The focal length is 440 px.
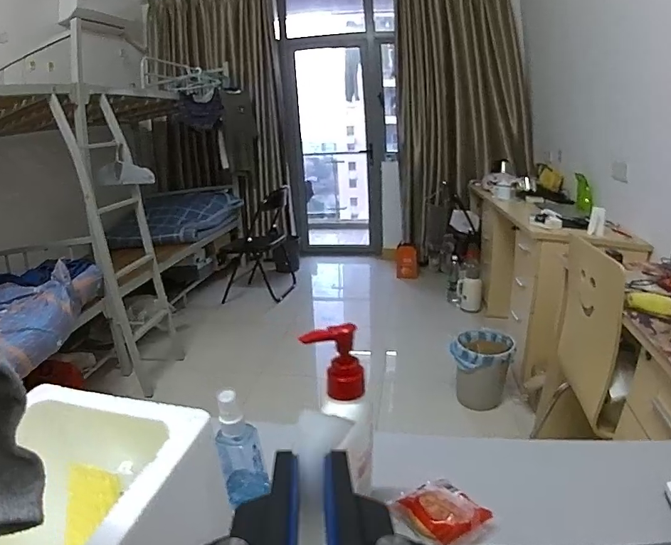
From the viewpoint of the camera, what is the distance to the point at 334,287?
10.436ft

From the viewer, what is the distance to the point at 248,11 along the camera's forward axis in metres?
3.315

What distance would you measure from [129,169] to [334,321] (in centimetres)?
144.3

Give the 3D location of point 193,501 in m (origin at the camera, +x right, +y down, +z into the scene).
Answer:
(-0.085, 0.135, 0.224)

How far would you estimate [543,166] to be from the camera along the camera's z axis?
2.610m

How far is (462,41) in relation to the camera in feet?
10.342

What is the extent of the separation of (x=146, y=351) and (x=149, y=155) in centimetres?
225.3

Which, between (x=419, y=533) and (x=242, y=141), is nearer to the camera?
(x=419, y=533)

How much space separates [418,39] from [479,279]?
2077 mm

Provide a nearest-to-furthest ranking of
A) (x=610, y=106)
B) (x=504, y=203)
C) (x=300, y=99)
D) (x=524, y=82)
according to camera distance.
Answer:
1. (x=610, y=106)
2. (x=504, y=203)
3. (x=524, y=82)
4. (x=300, y=99)

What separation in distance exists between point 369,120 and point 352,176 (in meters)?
0.530

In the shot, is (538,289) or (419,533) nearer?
(419,533)

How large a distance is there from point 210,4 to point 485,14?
2.357m

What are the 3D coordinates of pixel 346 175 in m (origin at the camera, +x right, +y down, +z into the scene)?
(0.107, -0.876, 3.854)

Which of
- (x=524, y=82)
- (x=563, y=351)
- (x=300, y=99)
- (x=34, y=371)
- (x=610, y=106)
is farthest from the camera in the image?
(x=300, y=99)

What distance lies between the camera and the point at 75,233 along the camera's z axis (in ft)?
9.233

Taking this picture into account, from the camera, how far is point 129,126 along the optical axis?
3.477 metres

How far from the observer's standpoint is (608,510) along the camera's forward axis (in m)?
0.318

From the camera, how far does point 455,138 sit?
342.2cm

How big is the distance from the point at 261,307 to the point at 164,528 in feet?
8.837

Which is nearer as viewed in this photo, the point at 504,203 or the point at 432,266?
the point at 504,203

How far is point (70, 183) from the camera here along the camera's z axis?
2.747m

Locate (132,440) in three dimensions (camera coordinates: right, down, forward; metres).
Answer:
(-0.137, 0.110, 0.255)
